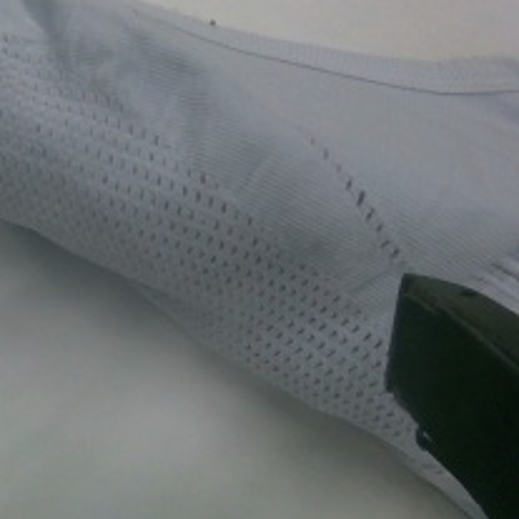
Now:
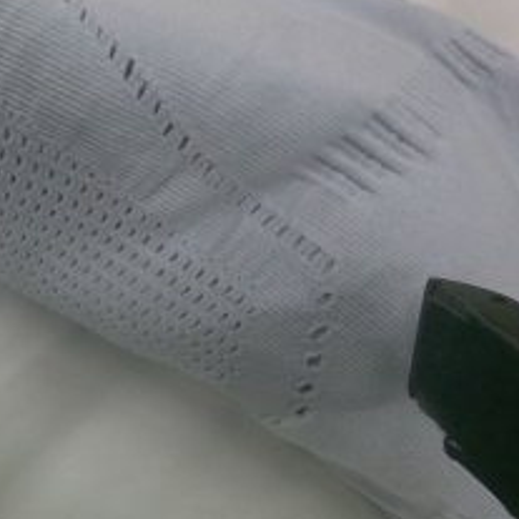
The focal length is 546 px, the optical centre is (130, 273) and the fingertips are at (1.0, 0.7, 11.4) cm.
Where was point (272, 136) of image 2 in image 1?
[464, 250]
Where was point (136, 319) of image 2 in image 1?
[330, 384]
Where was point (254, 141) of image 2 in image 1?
[449, 254]
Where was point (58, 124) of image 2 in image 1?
[299, 237]
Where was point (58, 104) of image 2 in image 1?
[303, 223]
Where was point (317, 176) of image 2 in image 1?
[492, 278]
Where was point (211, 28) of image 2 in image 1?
[415, 164]
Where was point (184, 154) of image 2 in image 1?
[393, 262]
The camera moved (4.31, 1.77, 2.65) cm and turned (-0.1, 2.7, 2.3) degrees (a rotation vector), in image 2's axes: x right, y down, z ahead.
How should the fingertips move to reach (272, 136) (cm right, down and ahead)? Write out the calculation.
Match in image 1: (464, 250)
Lens distortion: small
Corrected for the turn = (464, 250) rotated by (0.1, -2.7, -2.3) degrees = (428, 237)
Shift in x = 428 - 272 = 156 px
Pixels from centre = 428 - 130 = 298 px
Depth = (focal length * move right - pixels from centre * move ahead) / shift = (546 * 4.31 - 298 * 2.65) / 156 = (2353.26 - 789.7) / 156 = 1563.56 / 156 = 10.0 cm
Right of the camera = (x - centre x) * depth / focal length = (272 - 130) * 10.0 / 546 = 2.6 cm
Down from the camera = (y - centre y) * depth / focal length = (136 - 273) * 10.0 / 546 = -2.5 cm
Offset = (right, down, depth) - fingertips = (2.6, -2.5, 10.0) - (1.0, 0.7, 11.4) = (1.6, -3.2, -1.4) cm
Between the fingers? no
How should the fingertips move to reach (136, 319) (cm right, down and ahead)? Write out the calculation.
Match in image 1: (330, 384)
Lens distortion: small
Corrected for the turn = (330, 384) rotated by (0.1, -2.7, -2.3) degrees = (305, 374)
Shift in x = 305 - 136 = 169 px
Pixels from centre = 305 - 130 = 175 px
Depth = (focal length * move right - pixels from centre * move ahead) / shift = (546 * 4.31 - 175 * 2.65) / 169 = (2353.26 - 463.75) / 169 = 1889.51 / 169 = 11.2 cm
Right of the camera = (x - centre x) * depth / focal length = (136 - 130) * 11.2 / 546 = 0.1 cm
Down from the camera = (y - centre y) * depth / focal length = (319 - 273) * 11.2 / 546 = 0.9 cm
Offset = (right, down, depth) - fingertips = (0.1, 0.9, 11.2) - (1.0, 0.7, 11.4) = (-0.9, 0.2, -0.2) cm
Between the fingers? yes
